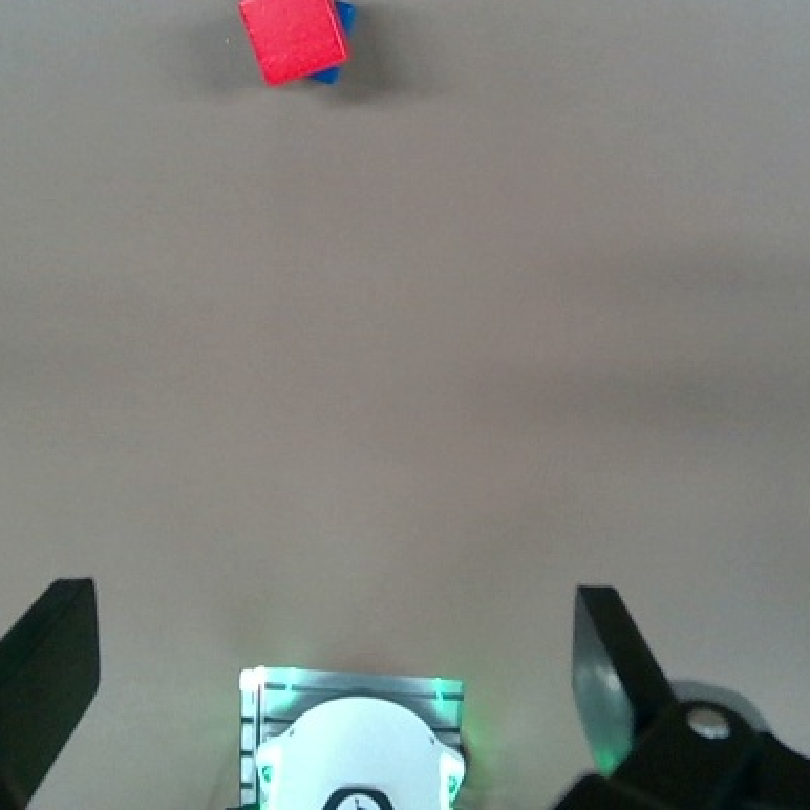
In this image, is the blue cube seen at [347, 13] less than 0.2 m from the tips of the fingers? No.
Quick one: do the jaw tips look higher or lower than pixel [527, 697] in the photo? Higher.
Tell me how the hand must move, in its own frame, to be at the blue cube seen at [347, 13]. Left by 0.017 m, up by 0.202 m, forward by 0.360 m.
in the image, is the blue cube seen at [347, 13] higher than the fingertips Yes.
